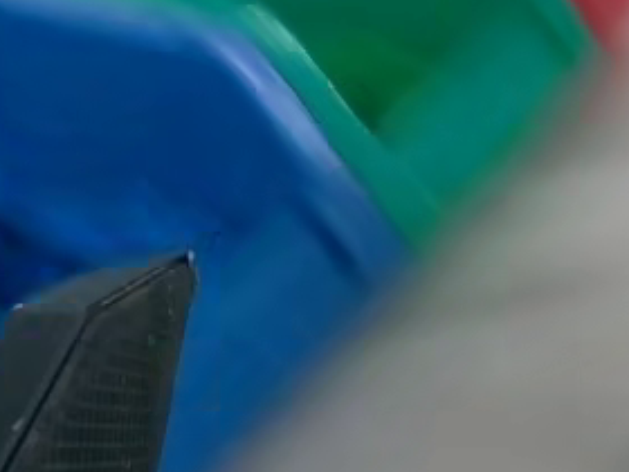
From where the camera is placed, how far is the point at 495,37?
0.881 ft

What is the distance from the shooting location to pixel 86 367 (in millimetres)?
75

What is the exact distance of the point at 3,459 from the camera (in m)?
0.064

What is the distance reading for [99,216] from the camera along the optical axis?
270 millimetres

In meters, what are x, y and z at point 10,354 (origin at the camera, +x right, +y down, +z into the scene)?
(-0.024, 0.009, 0.074)

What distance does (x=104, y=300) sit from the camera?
8.2cm

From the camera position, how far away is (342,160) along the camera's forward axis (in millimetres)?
207

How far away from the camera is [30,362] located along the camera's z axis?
0.073 meters

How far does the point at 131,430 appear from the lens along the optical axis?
8.4 centimetres

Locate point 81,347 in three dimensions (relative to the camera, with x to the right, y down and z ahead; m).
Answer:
(-0.018, 0.009, 0.074)

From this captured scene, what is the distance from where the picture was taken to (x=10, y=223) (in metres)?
0.280

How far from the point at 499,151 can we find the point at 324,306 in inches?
3.36

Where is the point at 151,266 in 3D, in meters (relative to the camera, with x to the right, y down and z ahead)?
(-0.017, 0.003, 0.096)
